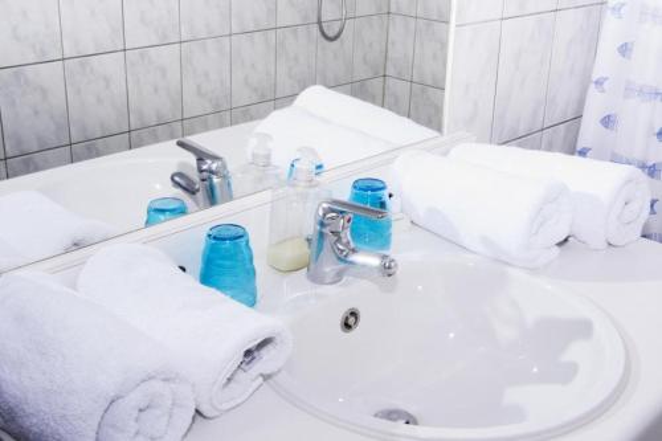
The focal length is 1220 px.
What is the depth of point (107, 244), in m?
1.544
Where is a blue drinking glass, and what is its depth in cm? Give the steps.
Pixel: (229, 264)
Endpoints: (219, 225), (241, 302)
Apparent size = √((241 − 219)² + (302 − 225)²) = 80 px
Real size ≈ 10.2 cm
Distance = focal length × real size ÷ apparent size = 1220 × 10.2 ÷ 80 = 155.6 cm
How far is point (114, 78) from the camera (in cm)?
155.0
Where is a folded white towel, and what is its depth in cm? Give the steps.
Pixel: (189, 322)
Endpoints: (94, 256), (266, 375)
Apparent size = √((266 − 94)² + (375 − 256)²) = 209 px
Real size ≈ 24.0 cm
Distance = focal length × real size ÷ apparent size = 1220 × 24.0 ÷ 209 = 140.1 cm
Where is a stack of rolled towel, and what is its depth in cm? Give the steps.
Pixel: (520, 200)
Endpoints: (396, 190), (648, 211)
Apparent size = √((648 − 396)² + (211 − 190)²) = 253 px
Real size ≈ 36.1 cm
Distance = focal length × real size ÷ apparent size = 1220 × 36.1 ÷ 253 = 174.1 cm
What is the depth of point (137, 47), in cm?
155.6
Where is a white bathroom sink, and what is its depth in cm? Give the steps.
Pixel: (450, 352)
Endpoints: (294, 344), (625, 360)
Apparent size = √((625 − 294)² + (360 − 344)²) = 331 px
Real size ≈ 44.1 cm
Distance = focal length × real size ÷ apparent size = 1220 × 44.1 ÷ 331 = 162.5 cm
